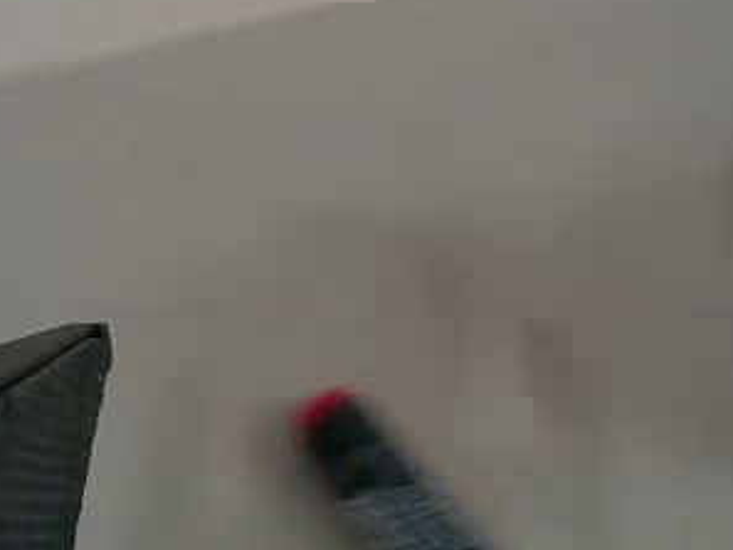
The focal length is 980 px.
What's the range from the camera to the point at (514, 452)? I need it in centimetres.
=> 21
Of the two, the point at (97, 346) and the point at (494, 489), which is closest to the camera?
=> point at (97, 346)
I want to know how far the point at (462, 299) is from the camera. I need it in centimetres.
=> 23
